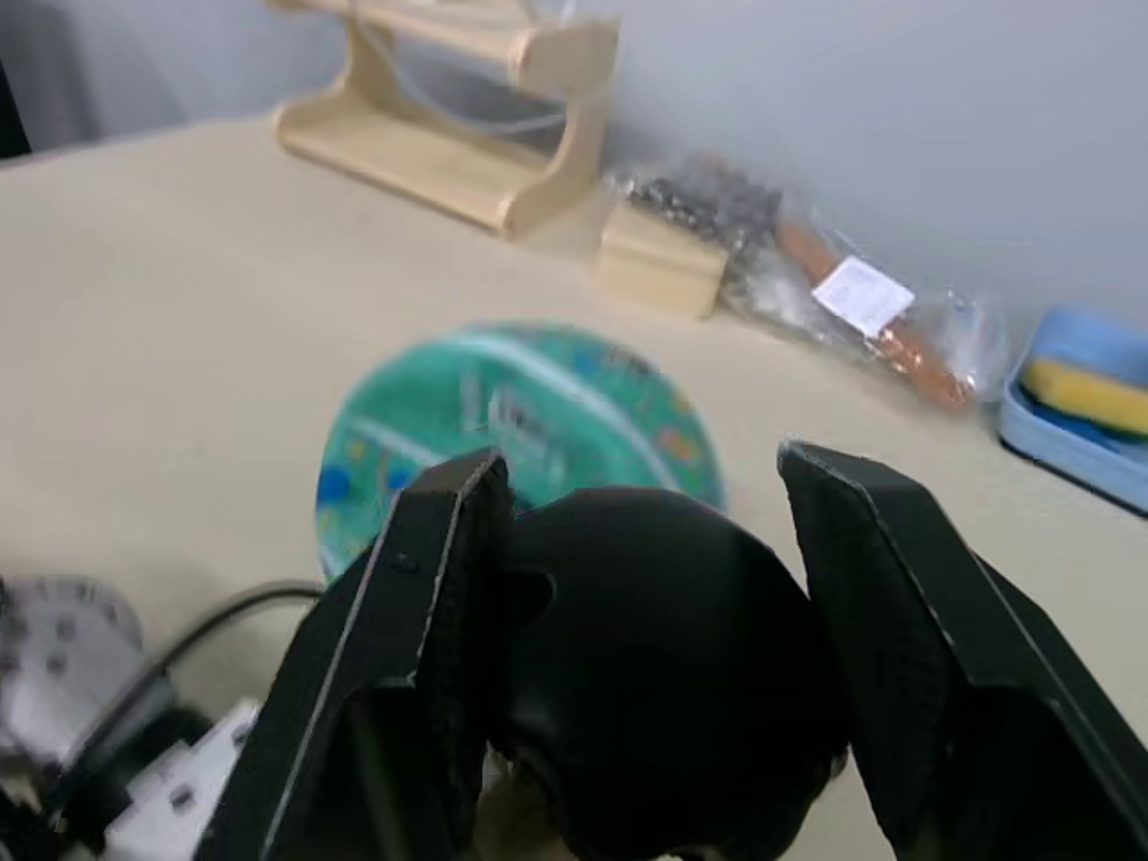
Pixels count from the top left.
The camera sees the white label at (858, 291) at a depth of 55 centimetres.
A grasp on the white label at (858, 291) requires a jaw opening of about 6 centimetres.
